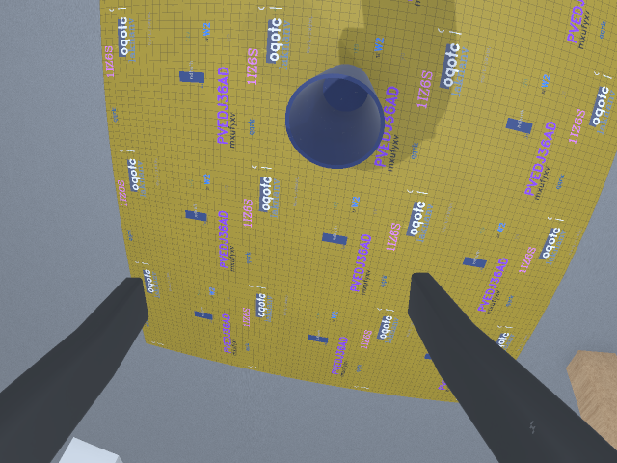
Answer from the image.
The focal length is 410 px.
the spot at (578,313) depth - 1201 mm
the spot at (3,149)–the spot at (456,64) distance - 1549 mm
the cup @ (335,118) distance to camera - 367 mm
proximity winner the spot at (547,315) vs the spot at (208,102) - the spot at (208,102)
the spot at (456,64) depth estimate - 344 mm
